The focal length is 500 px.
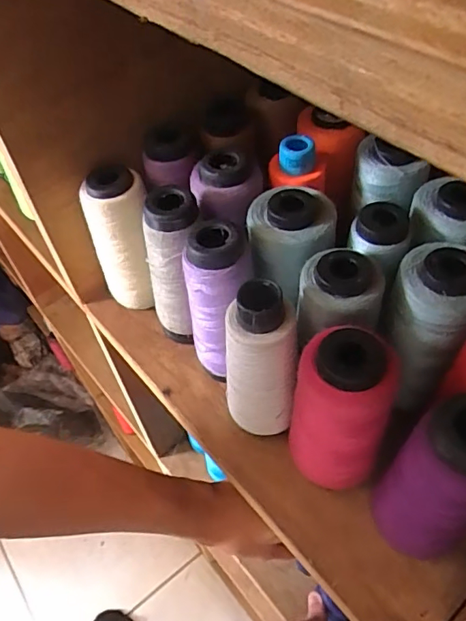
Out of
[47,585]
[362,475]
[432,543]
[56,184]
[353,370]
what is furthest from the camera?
[47,585]

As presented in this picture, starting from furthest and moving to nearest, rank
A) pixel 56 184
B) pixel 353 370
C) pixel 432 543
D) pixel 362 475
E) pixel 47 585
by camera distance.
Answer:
pixel 47 585, pixel 56 184, pixel 362 475, pixel 432 543, pixel 353 370

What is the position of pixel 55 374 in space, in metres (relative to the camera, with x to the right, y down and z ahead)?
(-0.475, 0.171, 1.337)

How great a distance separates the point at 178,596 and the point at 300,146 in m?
1.133

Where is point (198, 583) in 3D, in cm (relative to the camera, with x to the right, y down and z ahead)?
(-7.9, 63.0, 115.0)

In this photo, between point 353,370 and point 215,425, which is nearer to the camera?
point 353,370

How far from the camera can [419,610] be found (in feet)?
0.855

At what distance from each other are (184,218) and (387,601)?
0.236 metres

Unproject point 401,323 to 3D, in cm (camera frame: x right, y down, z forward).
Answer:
(9.1, 0.7, 26.9)

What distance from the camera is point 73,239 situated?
0.355 metres

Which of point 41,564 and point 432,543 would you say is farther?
point 41,564

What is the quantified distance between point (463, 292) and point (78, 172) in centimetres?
24.1

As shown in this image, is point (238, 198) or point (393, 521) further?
point (238, 198)

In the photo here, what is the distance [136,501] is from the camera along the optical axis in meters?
0.371

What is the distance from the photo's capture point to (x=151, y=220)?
29.0 cm

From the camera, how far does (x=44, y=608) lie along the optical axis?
1.157 m

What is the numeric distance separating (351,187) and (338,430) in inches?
6.72

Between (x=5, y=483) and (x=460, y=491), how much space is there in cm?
25.0

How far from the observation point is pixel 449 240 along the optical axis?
0.886 ft

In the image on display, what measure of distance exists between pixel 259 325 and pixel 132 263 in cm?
13.5

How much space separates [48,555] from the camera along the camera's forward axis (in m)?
1.212

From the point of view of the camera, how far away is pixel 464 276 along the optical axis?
247 mm

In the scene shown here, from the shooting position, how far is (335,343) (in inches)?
9.03
